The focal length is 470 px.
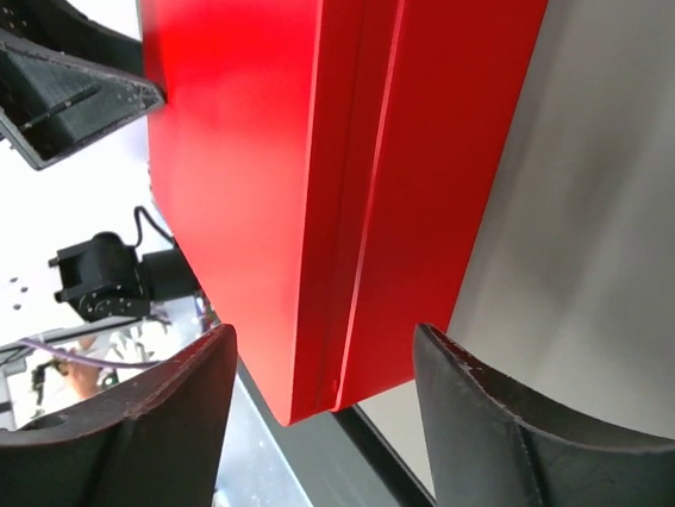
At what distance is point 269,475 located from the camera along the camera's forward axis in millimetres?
502

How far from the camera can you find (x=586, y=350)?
0.149 m

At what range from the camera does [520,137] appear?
6.14 inches

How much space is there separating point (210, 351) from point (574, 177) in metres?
0.117

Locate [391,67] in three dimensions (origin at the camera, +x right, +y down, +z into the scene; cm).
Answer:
(1.4, -5.0, 12.6)

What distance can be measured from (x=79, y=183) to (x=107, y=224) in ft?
0.278

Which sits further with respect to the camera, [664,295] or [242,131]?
[242,131]

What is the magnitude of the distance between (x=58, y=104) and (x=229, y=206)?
0.472ft

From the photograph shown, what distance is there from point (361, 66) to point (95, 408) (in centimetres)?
10.0

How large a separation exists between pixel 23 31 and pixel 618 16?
1.121 ft

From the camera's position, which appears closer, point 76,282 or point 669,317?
point 669,317

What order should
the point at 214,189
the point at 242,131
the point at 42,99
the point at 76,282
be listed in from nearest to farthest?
the point at 242,131 < the point at 214,189 < the point at 42,99 < the point at 76,282

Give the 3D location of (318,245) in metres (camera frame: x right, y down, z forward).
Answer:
(-0.006, -0.002, 0.148)

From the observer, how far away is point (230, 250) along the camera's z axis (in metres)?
0.214

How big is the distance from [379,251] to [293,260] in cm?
2.9

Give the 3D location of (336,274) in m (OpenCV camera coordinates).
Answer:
(0.000, 0.007, 0.156)

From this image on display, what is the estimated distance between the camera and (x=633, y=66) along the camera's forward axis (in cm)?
12.2

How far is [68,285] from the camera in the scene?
1.610 feet

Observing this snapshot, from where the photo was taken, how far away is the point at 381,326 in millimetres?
180

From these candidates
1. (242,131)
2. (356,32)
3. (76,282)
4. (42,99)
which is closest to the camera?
(356,32)

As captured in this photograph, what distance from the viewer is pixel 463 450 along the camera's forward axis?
9.4 centimetres

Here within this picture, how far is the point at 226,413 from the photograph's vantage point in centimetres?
13.2
